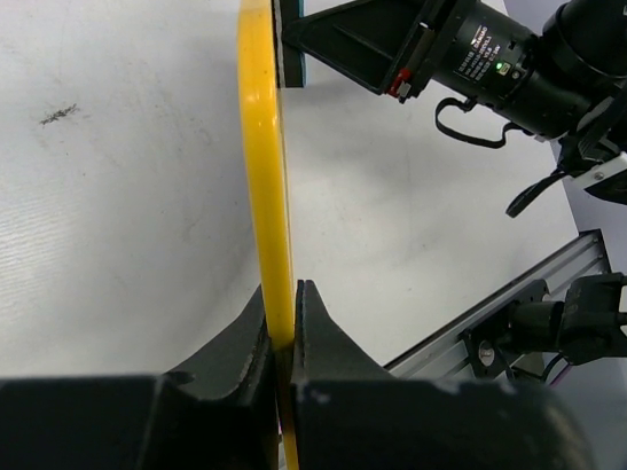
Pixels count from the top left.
Query: What is the Euclidean distance between the surface at (601, 170) and the surface at (547, 24)?
Result: ~10.0 centimeters
Query: Which one is farther, camera-wise: the surface at (367, 233) or the surface at (196, 165)?
Result: The surface at (367, 233)
Query: camera to the surface at (414, 367) distance pls
Result: ~47.8 centimeters
Query: From this vantage point, how far off is the surface at (263, 128)?
Result: ~7.2 centimeters
Query: Taking depth into account, what's the distance between the surface at (196, 165) and the surface at (157, 171)?
Result: ~3.3 centimeters
